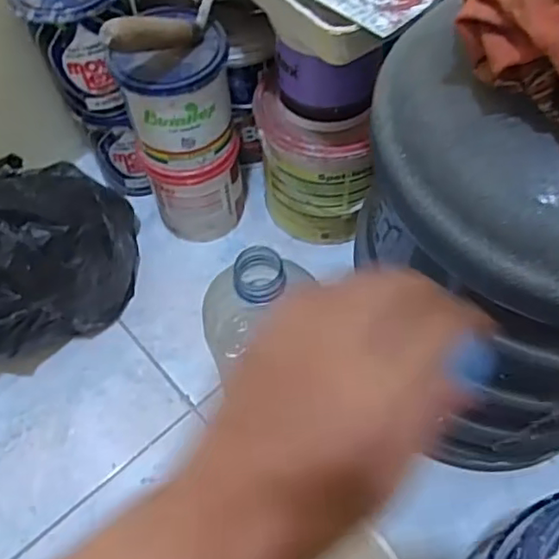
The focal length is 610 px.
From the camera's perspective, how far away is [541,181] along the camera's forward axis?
0.30 m

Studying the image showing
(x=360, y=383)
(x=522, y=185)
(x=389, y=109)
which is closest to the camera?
(x=360, y=383)

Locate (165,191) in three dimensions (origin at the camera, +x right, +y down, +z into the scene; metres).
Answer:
(-0.127, -0.097, 0.676)

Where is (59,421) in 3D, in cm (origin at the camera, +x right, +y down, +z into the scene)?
(-22.7, 14.6, 63.4)

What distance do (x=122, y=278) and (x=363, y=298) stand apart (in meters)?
0.48

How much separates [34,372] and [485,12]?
0.57 m

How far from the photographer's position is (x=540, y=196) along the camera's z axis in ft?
0.97

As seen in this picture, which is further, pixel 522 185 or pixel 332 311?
pixel 522 185

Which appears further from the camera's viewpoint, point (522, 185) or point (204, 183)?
point (204, 183)

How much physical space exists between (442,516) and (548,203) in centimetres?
37.8

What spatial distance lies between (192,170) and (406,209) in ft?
1.10

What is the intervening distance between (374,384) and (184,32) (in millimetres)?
411

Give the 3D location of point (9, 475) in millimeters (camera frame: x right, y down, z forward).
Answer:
(-267, 194, 610)

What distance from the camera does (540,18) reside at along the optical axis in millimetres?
260

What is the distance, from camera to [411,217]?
0.34 meters

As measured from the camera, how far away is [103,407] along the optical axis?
64.4 cm

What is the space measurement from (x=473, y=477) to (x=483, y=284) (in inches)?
13.24

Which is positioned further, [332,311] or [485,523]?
[485,523]

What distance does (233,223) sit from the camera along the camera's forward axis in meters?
0.73

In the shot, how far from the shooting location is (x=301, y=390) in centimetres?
22.9

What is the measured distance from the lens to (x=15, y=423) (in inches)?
24.99

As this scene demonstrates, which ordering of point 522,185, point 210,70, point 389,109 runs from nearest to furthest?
point 522,185 < point 389,109 < point 210,70

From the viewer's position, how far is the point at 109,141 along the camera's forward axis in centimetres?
69.5
